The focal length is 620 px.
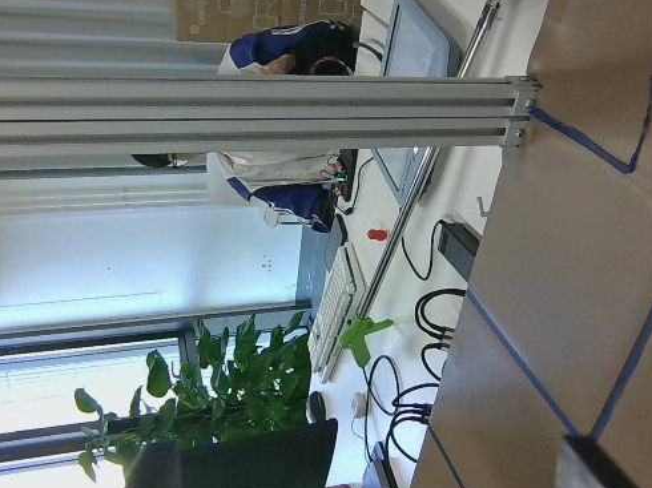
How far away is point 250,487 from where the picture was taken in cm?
112.0

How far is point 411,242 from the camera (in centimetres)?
106.3

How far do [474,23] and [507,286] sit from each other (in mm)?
381

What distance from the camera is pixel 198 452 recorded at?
101.6 centimetres

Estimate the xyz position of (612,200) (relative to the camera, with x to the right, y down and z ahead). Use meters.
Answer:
(0.240, -0.037, 0.520)

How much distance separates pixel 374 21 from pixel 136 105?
77.9cm

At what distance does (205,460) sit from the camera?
1.033m

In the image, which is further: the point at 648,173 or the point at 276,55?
the point at 276,55

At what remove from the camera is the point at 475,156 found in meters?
0.853

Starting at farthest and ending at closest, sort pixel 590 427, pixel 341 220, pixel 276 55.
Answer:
pixel 276 55
pixel 341 220
pixel 590 427

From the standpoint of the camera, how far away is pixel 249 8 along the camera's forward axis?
2.827 meters

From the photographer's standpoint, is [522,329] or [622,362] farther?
[522,329]

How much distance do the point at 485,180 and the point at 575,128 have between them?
0.282 metres

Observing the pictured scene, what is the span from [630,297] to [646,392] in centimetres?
7.7

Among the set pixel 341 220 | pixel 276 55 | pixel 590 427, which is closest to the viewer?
pixel 590 427

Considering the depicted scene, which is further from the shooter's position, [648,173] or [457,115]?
[457,115]

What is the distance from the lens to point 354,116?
0.547 meters

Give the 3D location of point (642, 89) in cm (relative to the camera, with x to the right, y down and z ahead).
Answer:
(24.5, -12.0, 48.0)

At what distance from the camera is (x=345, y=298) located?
1.342 metres

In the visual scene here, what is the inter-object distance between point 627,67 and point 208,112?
0.339m

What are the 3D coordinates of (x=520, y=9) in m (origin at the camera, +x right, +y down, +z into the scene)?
(0.232, -0.279, 0.733)

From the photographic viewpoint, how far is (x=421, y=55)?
3.000 ft

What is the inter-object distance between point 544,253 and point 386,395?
69.0cm
